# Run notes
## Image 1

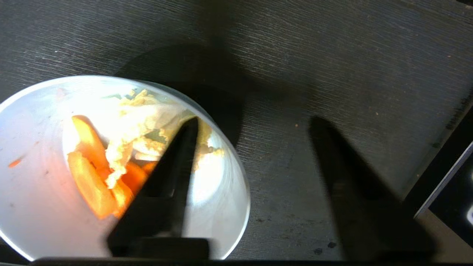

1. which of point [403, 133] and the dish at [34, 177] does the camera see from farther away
point [403, 133]
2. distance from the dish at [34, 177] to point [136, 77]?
7.2cm
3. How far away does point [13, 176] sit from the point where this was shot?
11.7cm
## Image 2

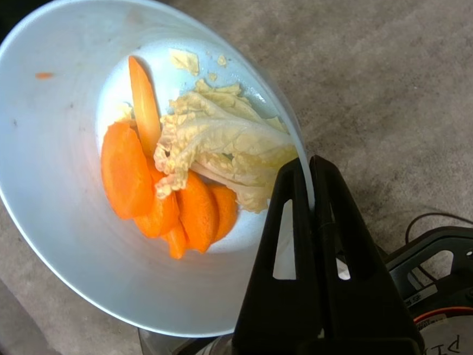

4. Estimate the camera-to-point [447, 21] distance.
60.5cm
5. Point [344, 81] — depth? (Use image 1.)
14.2cm
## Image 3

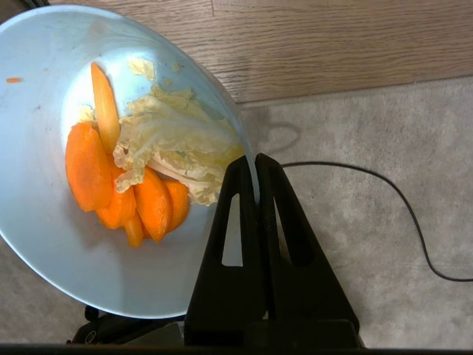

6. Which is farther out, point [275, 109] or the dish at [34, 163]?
point [275, 109]
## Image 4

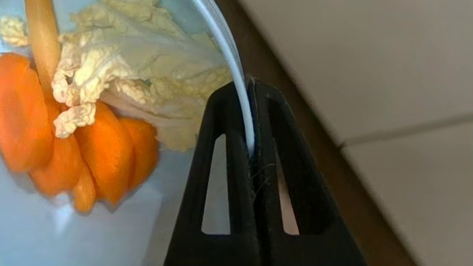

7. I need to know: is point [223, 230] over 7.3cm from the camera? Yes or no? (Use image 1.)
yes
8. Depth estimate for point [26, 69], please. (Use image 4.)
13.7cm
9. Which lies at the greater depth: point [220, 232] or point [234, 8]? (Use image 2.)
point [234, 8]
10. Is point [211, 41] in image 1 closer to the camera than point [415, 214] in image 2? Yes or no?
yes
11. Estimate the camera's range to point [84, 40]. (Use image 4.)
13.8cm
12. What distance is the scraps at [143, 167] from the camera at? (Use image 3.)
13.6cm
